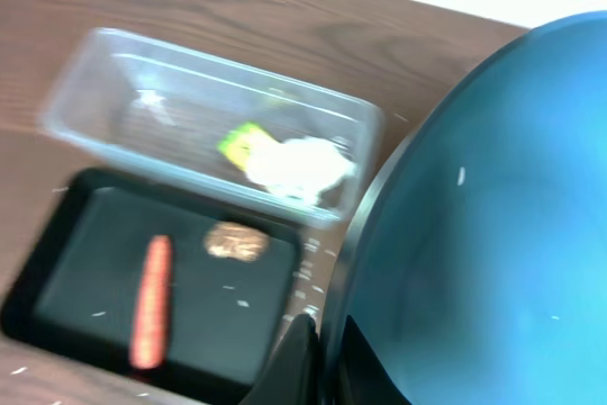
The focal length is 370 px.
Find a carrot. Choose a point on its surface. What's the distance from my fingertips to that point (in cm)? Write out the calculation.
Where the fingertips would meet: pixel (320, 332), depth ≈ 9.5 cm
Carrot: pixel (147, 349), depth ≈ 36.1 cm
Forward = object depth - fingertip depth = 36.1 - 9.5 = 26.6 cm
Right of the fingertips ≈ -17.4 cm
Down from the fingertips ≈ 11.2 cm
Distance = √(forward² + right² + down²) = √(26.6² + (-17.4)² + 11.2²) = 33.7 cm
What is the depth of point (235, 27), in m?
0.516
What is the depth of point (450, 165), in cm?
11.7
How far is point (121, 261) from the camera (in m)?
0.407
